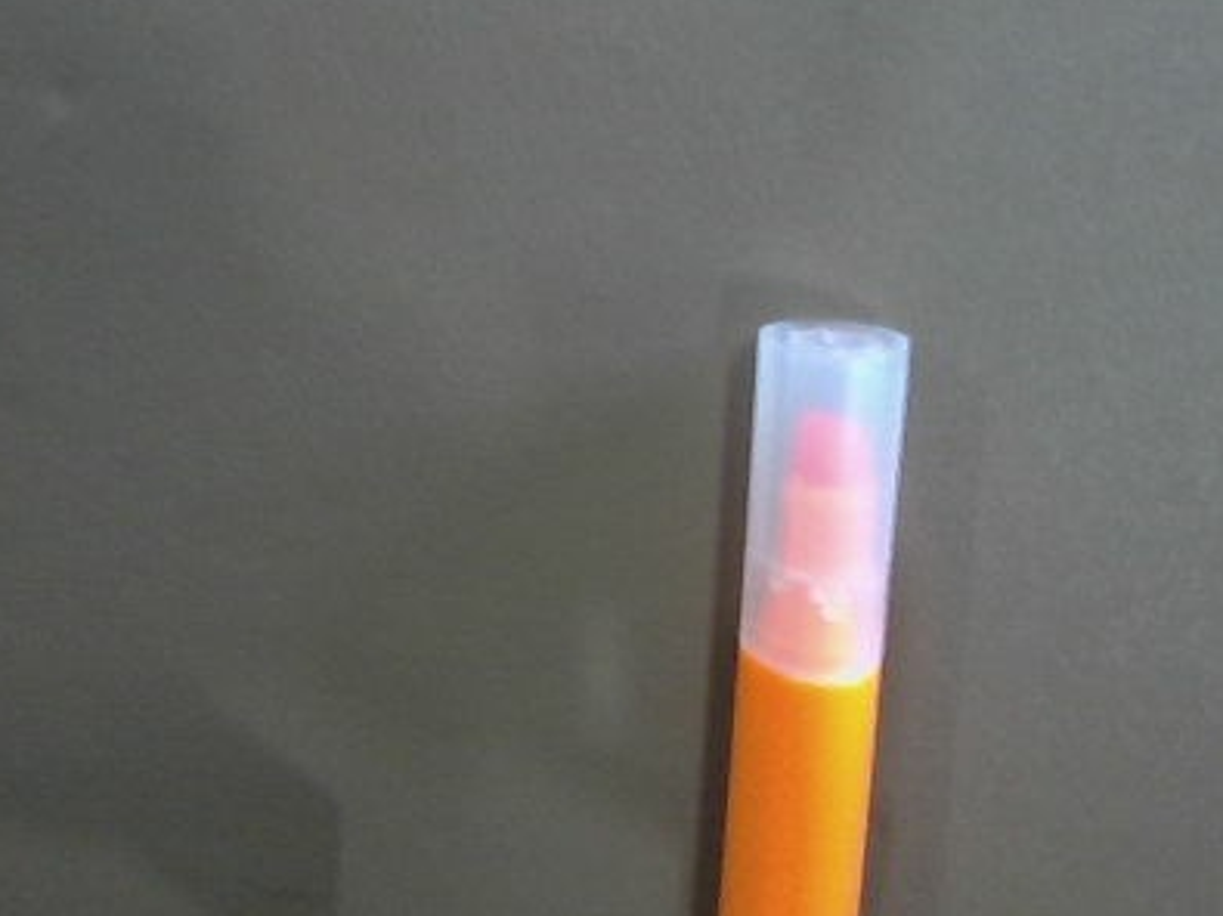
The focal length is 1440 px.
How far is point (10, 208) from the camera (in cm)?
15.3
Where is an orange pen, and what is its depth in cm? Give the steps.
Pixel: (828, 372)
Edges: (741, 668), (876, 679)
Span in the image = sqrt((876 - 741)^2 + (679 - 668)^2) = 135 px
True span: about 1.4 cm
Depth = focal length * true span / span in the image = 1440 * 1.4 / 135 = 14.9 cm
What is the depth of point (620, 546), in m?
0.160
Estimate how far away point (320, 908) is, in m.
0.167
